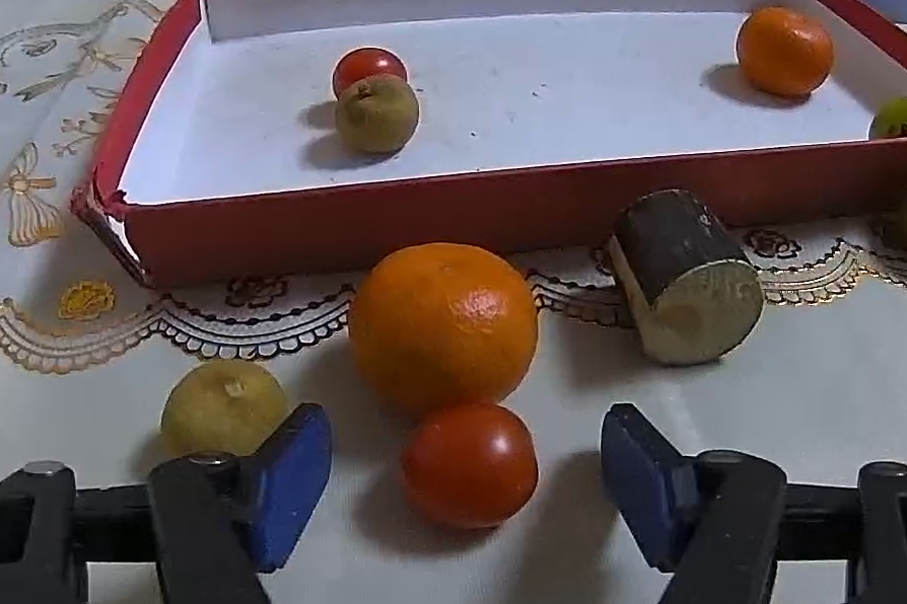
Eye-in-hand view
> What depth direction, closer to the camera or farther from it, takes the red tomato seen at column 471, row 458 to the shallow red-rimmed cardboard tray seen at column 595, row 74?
farther
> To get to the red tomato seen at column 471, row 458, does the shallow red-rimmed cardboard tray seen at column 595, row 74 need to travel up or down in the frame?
down
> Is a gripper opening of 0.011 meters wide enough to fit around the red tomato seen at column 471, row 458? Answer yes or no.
no
